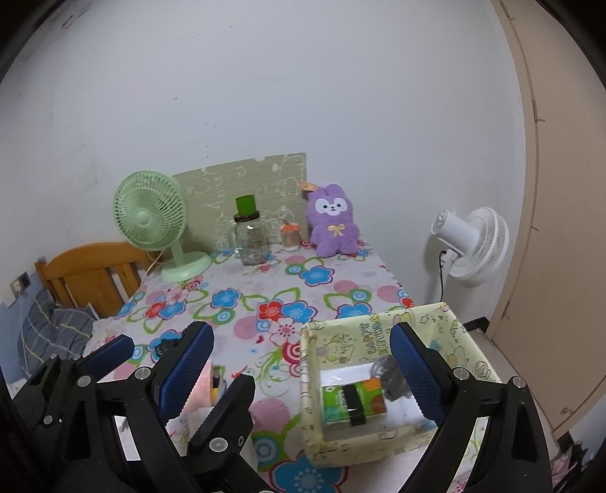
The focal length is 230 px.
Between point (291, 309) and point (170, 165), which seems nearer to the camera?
point (291, 309)

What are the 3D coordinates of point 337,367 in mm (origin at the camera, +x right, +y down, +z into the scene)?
(50, 146, 293)

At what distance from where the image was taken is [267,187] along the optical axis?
68.8 centimetres

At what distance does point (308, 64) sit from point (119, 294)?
1.137 metres

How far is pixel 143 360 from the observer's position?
33.4cm

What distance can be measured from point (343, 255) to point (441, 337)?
1.316 ft

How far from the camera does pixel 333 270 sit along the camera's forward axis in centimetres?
56.8

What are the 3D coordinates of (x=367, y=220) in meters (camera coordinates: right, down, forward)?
(0.223, -0.134, 0.757)

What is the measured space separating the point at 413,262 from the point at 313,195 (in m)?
0.484

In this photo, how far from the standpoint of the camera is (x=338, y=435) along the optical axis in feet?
0.681

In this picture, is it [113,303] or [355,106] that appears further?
[113,303]

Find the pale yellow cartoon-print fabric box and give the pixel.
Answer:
[383,341]

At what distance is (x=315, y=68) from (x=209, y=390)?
2.674 feet

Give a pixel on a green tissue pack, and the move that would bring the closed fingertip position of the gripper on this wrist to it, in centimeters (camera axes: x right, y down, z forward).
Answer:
(350, 404), offset (5.4, 12.6, 9.5)

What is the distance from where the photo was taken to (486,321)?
105.3 cm

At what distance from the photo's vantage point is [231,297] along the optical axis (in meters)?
0.506

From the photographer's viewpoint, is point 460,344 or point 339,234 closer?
point 460,344

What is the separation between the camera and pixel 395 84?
1.821 ft

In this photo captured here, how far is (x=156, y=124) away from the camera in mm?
551
